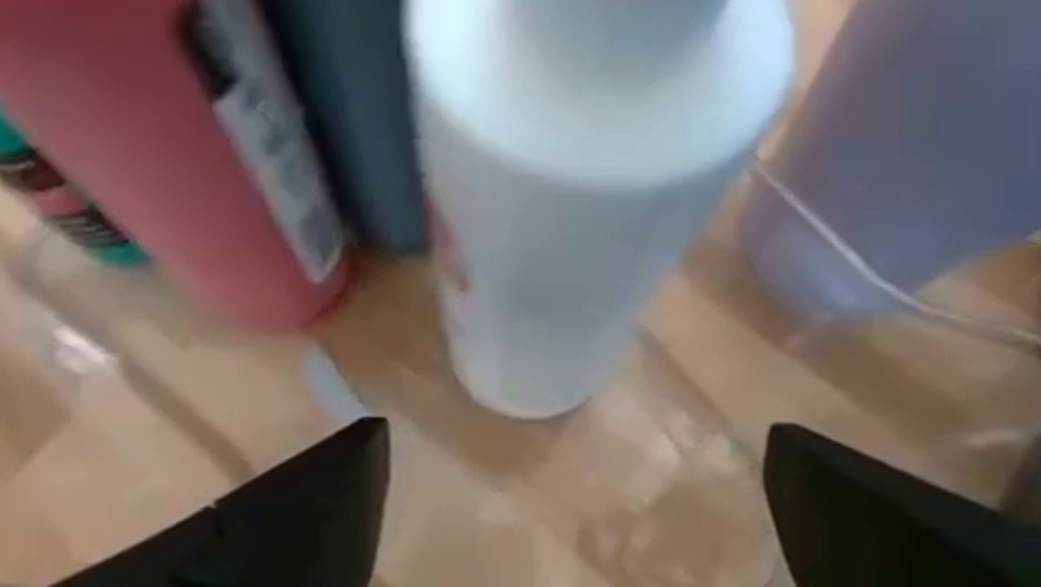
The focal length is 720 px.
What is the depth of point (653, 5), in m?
0.071
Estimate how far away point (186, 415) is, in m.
0.208
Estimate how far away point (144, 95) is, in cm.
10.9
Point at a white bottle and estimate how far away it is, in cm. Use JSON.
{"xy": [596, 36], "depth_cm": 7.5}
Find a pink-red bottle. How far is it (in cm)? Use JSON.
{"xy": [98, 18], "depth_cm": 9.4}
